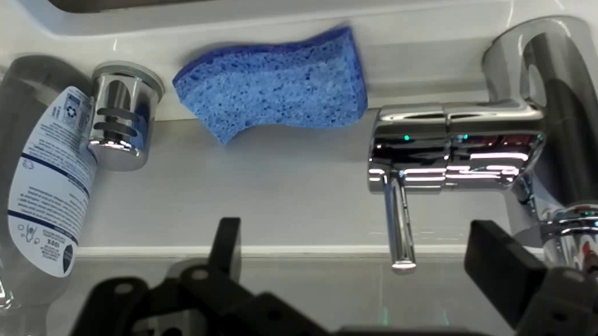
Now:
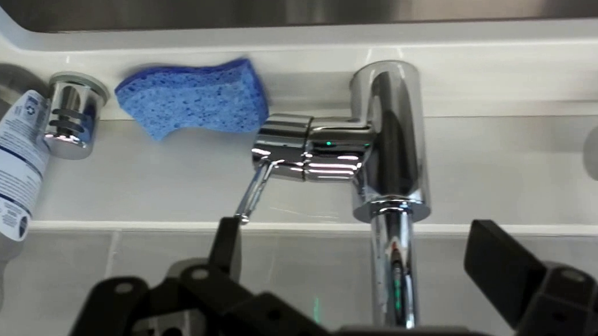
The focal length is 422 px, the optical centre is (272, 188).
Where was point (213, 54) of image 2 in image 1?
[300, 25]
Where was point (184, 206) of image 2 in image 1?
[262, 225]
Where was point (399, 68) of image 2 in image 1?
[563, 26]
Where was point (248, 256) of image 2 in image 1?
[349, 289]
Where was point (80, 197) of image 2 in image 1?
[134, 216]
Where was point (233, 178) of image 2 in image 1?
[324, 187]
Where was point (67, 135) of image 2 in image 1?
[117, 141]
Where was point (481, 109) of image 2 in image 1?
out of view
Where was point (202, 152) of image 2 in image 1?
[279, 155]
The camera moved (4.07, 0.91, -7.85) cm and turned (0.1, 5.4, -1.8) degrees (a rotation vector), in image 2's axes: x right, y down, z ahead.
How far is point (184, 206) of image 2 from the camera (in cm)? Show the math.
Match in image 1: (262, 225)
Lens distortion: small
Without the rotation = (262, 225) rotated by (-0.1, -5.4, 1.8) degrees = (221, 225)
Parallax in x = 221 - 184 = 37 px
Pixels from centre = 221 - 272 = -51 px
Depth = (focal length × move right - pixels from centre × move ahead) / parallax = (422 × 4.07 - (-51) × (-7.85)) / 37 = (1717.54 - 400.35) / 37 = 1317.19 / 37 = 35.6 cm
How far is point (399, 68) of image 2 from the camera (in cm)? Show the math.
Match in image 1: (563, 26)
Lens distortion: small
Without the rotation = (563, 26) rotated by (-0.1, -5.4, 1.8) degrees = (512, 44)
Parallax in x = 512 - 399 = 113 px
Pixels from centre = 512 - 272 = 240 px
Depth = (focal length × move right - pixels from centre × move ahead) / parallax = (422 × 4.07 - 240 × (-7.85)) / 113 = (1717.54 - (-1884)) / 113 = 3601.54 / 113 = 31.9 cm
